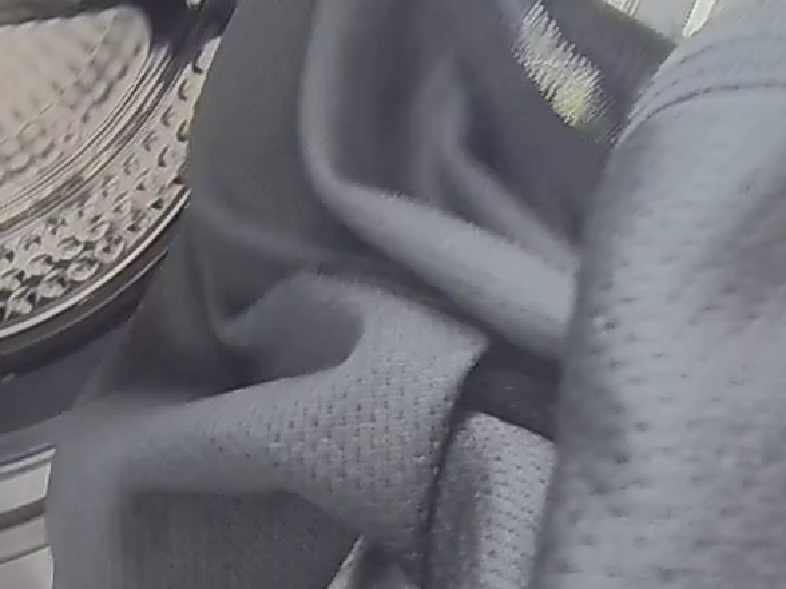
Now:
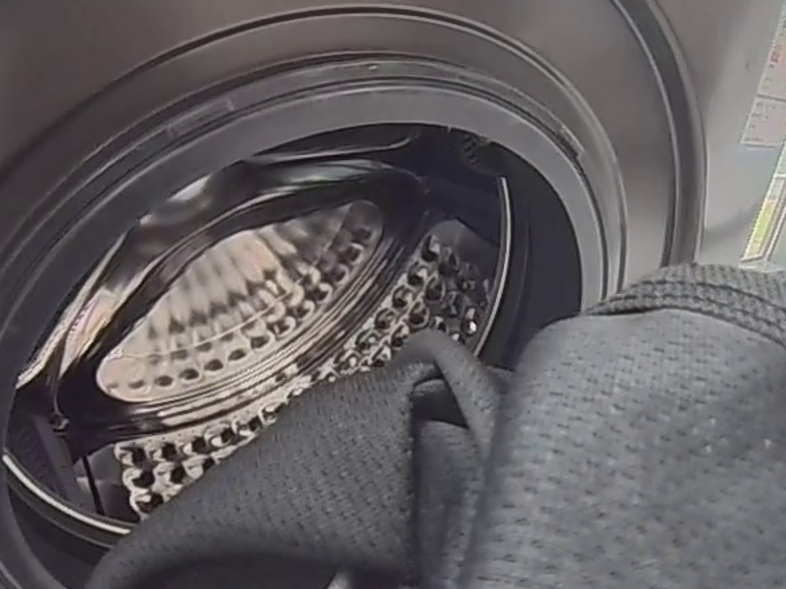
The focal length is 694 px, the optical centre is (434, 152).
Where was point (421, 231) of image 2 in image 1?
[192, 48]
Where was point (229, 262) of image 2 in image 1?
out of view
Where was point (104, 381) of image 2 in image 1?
out of view
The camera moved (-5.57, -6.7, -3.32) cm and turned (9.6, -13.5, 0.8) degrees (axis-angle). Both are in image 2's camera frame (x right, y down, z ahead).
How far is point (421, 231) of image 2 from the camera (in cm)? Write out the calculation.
In image 1: (192, 48)
Lens distortion: too large to triangulate
Depth ≈ 67.7 cm
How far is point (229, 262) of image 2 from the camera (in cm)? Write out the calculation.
In image 1: out of view, so can't triangulate
Depth ≈ 57.5 cm
